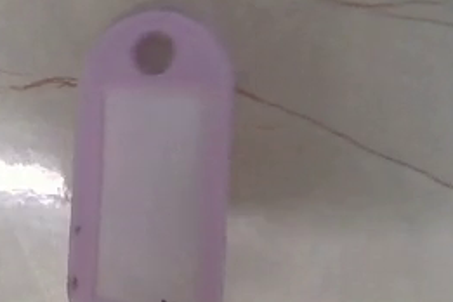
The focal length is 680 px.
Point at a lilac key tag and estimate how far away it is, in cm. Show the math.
Location: (151, 184)
Opposite edges: (72, 183), (228, 191)
Span in the image = √((228 − 72)² + (191 − 183)²) = 156 px
True span ≈ 2.2 cm
Distance from the camera = focal length × true span / span in the image = 680 × 2.2 / 156 = 9.6 cm
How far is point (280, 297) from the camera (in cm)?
12.0
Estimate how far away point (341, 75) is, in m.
0.101
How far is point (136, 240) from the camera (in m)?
0.097
